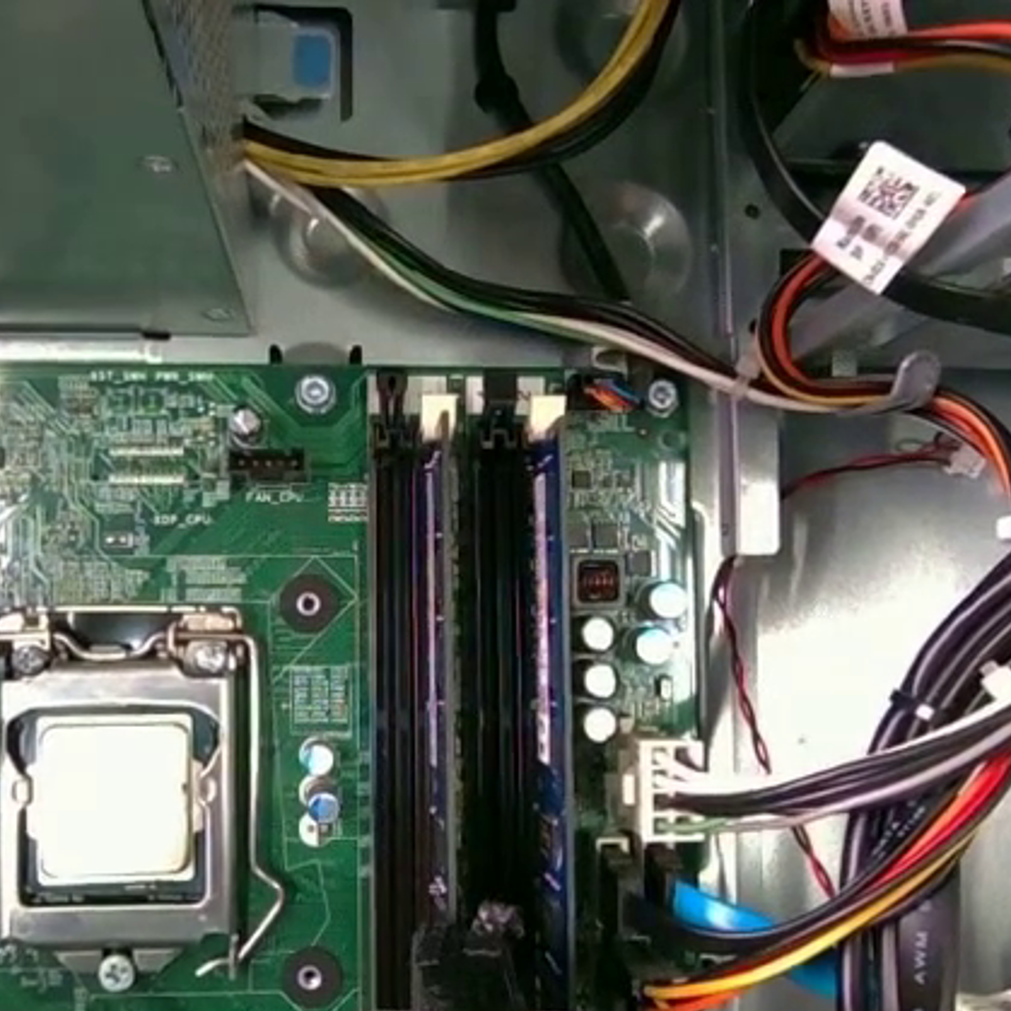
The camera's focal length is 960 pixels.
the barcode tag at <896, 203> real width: 1.3 centimetres
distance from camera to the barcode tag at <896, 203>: 12.8 centimetres
